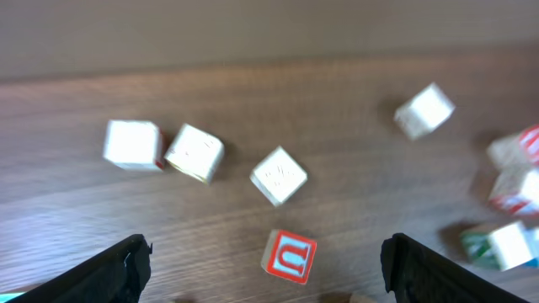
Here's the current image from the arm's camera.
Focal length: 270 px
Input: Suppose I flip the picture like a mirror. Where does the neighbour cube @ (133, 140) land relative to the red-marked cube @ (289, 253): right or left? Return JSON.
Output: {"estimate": "right"}
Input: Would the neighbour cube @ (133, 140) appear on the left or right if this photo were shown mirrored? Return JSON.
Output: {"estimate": "right"}
